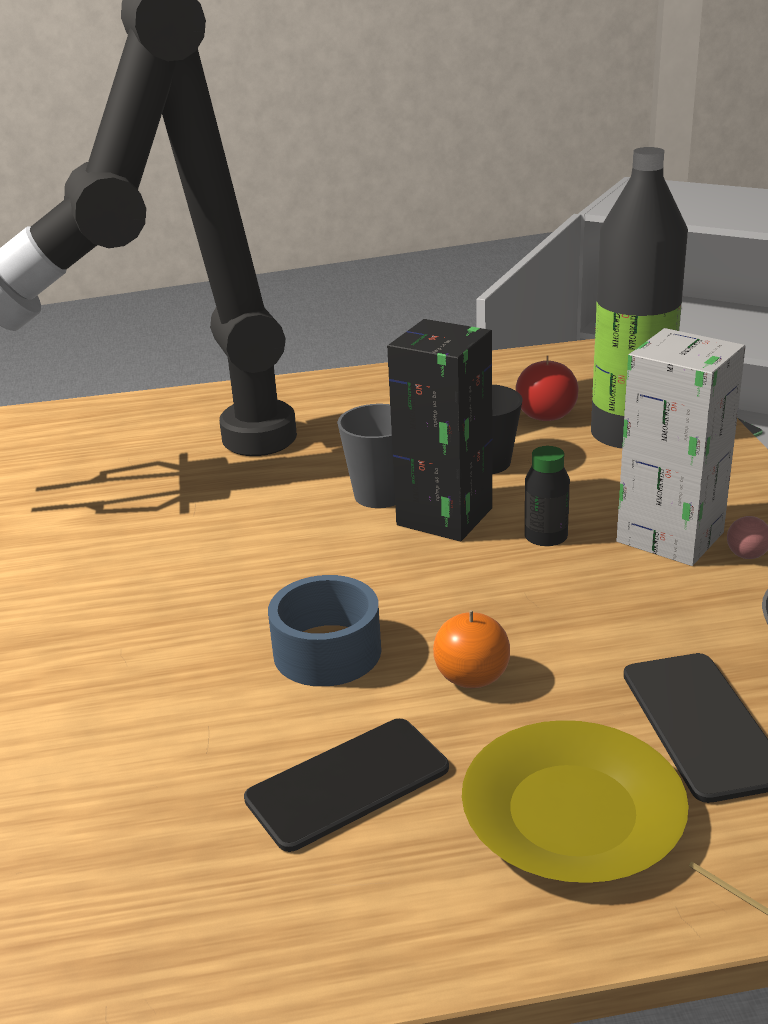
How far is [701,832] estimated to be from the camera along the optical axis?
801 millimetres

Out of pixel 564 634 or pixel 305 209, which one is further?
pixel 305 209

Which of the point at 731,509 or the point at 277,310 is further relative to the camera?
the point at 277,310

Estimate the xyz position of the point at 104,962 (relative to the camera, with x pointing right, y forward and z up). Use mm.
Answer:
(-176, 734, -283)

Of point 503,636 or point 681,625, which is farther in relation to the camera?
point 681,625

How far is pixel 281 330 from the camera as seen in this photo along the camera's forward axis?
49.16 inches

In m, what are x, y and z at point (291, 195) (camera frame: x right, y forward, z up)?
(-0.351, 4.424, 1.199)

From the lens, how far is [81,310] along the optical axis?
428.8 centimetres

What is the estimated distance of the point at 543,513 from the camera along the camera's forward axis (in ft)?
3.614

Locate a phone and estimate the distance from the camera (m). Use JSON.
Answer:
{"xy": [344, 784], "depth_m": 0.846}

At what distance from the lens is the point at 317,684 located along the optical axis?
955mm

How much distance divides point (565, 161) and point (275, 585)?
155.91 inches

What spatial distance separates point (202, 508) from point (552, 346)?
560 millimetres

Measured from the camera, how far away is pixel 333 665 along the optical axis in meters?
0.945

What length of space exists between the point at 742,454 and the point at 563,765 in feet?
1.750

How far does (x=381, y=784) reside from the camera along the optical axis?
2.771 ft

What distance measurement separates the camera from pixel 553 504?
43.15 inches

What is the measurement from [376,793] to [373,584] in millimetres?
277
